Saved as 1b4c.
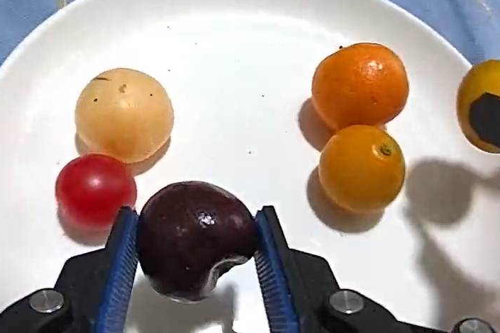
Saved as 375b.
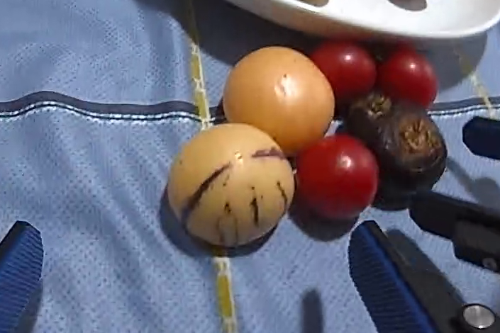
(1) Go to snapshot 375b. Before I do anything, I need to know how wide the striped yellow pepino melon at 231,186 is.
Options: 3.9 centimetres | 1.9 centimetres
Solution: 3.9 centimetres
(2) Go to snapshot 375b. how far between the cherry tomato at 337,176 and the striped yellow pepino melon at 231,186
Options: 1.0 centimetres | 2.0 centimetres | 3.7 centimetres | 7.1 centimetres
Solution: 3.7 centimetres
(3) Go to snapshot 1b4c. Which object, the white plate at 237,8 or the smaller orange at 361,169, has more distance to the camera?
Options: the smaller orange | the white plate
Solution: the white plate
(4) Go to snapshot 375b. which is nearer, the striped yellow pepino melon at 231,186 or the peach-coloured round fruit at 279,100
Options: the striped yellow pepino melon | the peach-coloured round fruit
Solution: the striped yellow pepino melon
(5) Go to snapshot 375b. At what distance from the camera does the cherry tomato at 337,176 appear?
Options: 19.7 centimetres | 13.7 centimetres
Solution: 13.7 centimetres
